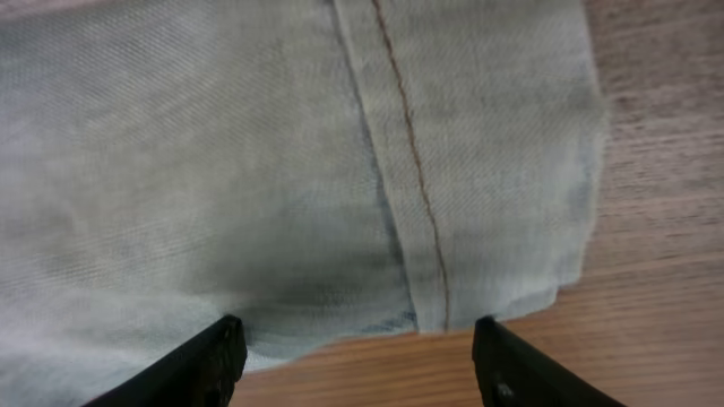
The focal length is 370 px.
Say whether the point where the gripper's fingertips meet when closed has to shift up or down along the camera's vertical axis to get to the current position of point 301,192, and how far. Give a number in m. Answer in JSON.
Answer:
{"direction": "up", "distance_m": 0.037}

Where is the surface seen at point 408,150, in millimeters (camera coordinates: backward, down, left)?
(-97, -13, -13)

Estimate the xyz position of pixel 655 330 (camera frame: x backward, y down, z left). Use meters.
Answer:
(-0.138, 0.049, -0.112)

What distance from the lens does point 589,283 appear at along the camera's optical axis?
12.4cm

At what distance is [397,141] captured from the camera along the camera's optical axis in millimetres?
96

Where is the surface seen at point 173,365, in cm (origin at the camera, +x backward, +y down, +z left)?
(-6.5, 2.9, 3.3)

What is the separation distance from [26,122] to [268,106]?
0.210 feet

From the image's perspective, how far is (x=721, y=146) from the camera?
0.10m

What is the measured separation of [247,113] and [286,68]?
0.02 metres

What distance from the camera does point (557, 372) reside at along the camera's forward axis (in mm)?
63

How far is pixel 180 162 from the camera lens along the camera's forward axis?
10.0 centimetres

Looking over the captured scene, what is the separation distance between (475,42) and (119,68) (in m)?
0.08

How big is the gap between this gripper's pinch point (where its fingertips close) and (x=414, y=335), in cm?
5.2

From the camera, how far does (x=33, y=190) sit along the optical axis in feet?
0.34

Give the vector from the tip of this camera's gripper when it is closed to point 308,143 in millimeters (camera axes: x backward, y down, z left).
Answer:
(-1, -50, 13)

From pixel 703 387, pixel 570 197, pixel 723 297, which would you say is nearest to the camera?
pixel 570 197

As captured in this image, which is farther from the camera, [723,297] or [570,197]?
[723,297]

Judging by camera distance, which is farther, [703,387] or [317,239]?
[703,387]

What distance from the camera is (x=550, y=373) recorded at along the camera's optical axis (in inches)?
2.49

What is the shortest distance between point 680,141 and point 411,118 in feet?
0.23

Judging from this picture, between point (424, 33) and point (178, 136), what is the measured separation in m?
0.07

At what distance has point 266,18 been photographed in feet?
0.26

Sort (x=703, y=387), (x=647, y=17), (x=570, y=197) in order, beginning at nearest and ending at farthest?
(x=647, y=17)
(x=570, y=197)
(x=703, y=387)

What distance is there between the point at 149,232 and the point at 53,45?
0.175 ft

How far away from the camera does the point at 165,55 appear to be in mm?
85

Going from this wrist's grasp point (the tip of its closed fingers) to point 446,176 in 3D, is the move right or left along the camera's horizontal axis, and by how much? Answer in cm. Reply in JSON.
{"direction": "right", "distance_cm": 2.4}

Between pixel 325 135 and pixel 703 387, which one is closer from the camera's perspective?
pixel 325 135
